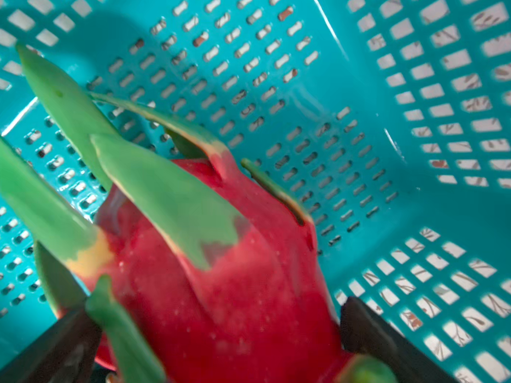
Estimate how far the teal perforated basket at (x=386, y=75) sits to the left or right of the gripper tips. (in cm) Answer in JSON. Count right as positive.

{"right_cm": 9.2}

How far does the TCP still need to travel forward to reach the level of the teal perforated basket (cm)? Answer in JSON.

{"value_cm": 8.5}

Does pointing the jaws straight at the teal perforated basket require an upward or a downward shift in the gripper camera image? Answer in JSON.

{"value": "up"}

